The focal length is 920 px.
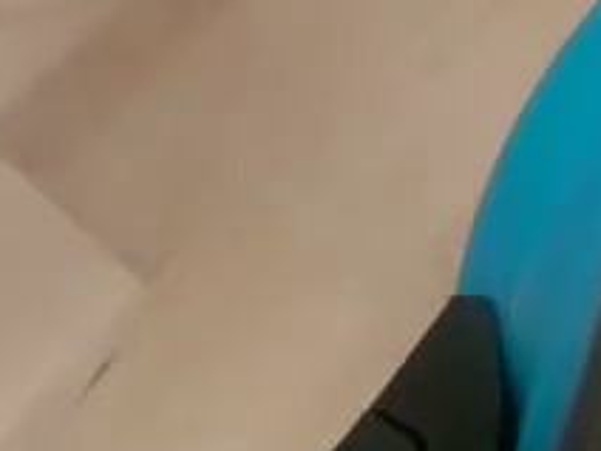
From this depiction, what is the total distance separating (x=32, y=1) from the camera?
0.19 m

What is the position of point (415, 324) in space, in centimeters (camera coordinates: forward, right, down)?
(23.0, 2.9, 2.5)

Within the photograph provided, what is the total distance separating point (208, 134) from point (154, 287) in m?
0.04

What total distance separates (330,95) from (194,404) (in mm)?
77

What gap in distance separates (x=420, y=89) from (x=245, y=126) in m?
0.05

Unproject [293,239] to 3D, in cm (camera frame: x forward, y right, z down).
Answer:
(21.7, -0.1, 0.3)

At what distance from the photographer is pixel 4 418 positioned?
7.67 inches

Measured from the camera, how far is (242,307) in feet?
0.70

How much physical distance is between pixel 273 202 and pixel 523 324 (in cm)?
13.1

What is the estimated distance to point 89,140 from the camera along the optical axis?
199 millimetres

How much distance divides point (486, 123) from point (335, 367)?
0.07 meters

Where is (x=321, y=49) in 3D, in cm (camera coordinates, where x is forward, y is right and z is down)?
(21.8, 0.6, -4.2)

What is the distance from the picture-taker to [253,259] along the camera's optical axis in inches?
8.41

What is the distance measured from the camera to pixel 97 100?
0.20 m

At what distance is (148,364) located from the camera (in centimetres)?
20.6

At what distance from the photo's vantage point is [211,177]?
209 millimetres

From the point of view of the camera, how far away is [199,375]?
0.21m
